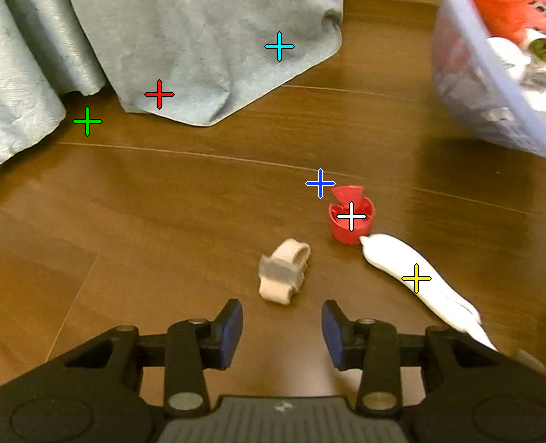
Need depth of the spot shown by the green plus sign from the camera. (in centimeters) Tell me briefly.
41.0 cm or so.
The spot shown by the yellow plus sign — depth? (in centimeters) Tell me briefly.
21.1 cm from the camera.
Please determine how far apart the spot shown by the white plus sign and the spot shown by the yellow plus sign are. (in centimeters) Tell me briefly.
approx 6.5 cm
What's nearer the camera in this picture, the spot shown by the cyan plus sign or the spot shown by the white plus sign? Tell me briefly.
the spot shown by the white plus sign
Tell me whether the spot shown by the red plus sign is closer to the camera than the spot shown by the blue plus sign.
No.
